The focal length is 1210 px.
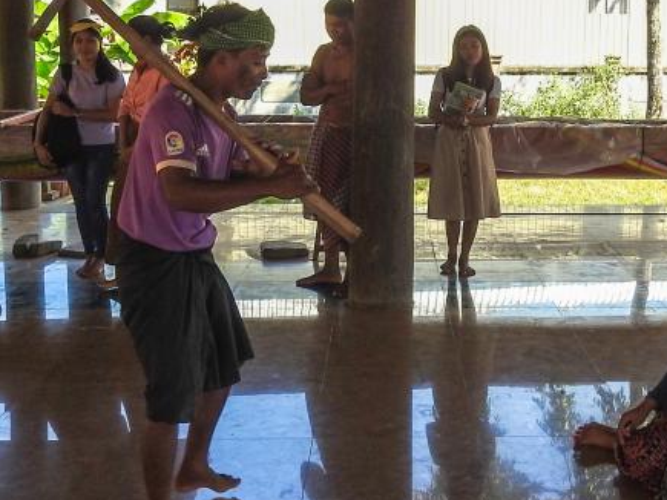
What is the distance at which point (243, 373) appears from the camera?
5.63 meters

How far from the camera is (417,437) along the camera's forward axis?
4.70m

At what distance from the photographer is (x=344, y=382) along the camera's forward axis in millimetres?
5457

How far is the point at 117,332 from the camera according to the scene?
6.40m

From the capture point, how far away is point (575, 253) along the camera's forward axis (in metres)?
8.74

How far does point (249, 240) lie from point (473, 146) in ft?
8.02

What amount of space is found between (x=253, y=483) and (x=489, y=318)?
2744 mm

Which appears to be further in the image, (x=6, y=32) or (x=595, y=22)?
(x=595, y=22)

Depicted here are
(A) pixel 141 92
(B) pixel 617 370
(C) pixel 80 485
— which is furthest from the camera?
(A) pixel 141 92

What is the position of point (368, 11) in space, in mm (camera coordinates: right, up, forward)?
(197, 1334, 6756)

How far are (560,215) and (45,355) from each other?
5819mm

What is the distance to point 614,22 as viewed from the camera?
2127 centimetres

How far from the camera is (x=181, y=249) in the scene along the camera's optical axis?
140 inches

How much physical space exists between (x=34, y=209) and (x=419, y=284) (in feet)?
15.6

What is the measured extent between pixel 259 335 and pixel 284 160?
9.58 ft

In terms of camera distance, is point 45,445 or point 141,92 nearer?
point 45,445

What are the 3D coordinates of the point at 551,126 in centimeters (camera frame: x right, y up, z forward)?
(169, 96, 932)

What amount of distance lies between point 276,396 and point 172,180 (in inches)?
81.0

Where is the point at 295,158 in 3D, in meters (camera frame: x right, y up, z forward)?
(-0.11, 0.26, 3.51)

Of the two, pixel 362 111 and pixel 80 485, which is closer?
pixel 80 485

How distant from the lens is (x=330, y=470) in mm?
4354

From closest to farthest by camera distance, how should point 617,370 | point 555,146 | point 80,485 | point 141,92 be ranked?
point 80,485
point 617,370
point 141,92
point 555,146

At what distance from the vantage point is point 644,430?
166 inches
